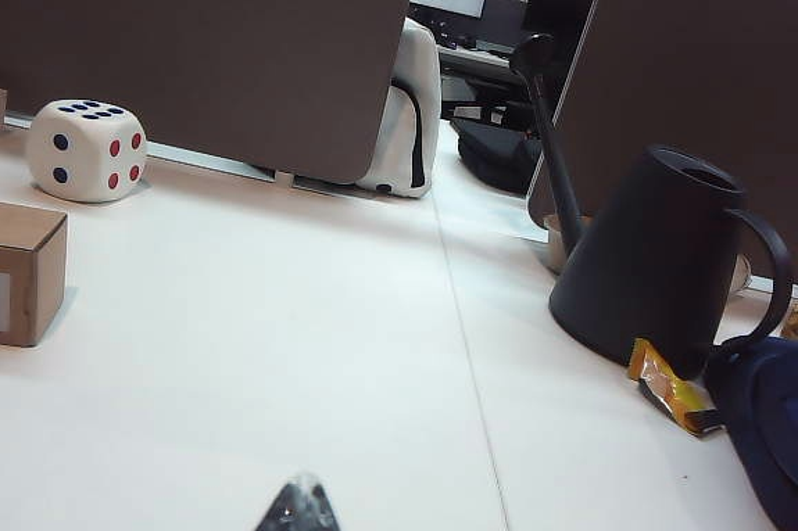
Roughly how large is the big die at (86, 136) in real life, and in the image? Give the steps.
Physical span: about 10.4 cm
Edge pixels: (86, 100), (86, 201)
Span in pixels = 201 - 100 = 101 px
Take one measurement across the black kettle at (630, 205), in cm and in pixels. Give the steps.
Physical span: about 18.0 cm
Edge pixels: (551, 309), (674, 150)
Span in pixels = sqrt((674 - 551)^2 + (309 - 150)^2) = 201 px
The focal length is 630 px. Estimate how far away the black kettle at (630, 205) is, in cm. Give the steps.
Depth = focal length * physical span / span in pixels = 630 * 18.0 / 201 = 56.4 cm
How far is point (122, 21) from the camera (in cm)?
70.3
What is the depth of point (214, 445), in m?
0.350
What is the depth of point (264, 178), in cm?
79.7
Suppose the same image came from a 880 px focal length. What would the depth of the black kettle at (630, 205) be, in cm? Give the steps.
Depth = focal length * physical span / span in pixels = 880 * 18.0 / 201 = 78.8 cm
